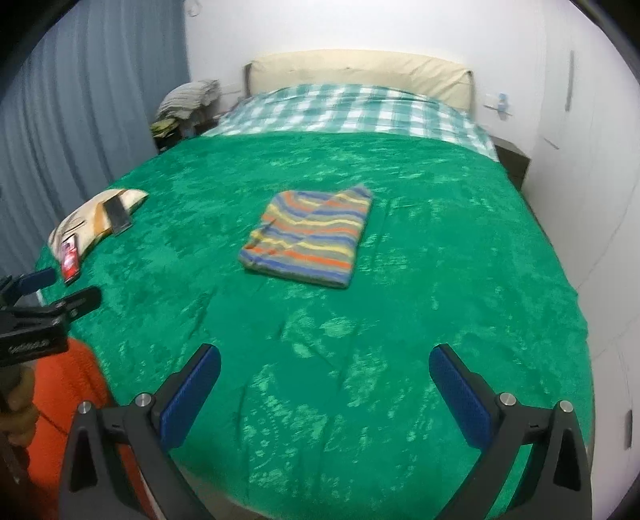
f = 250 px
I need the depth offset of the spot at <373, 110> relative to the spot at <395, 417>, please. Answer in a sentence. Seen from the camera, the spot at <373, 110> lies further off than the spot at <395, 417> by about 88 centimeters.
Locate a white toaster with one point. The camera can't see the white toaster from here.
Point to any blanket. <441, 281>
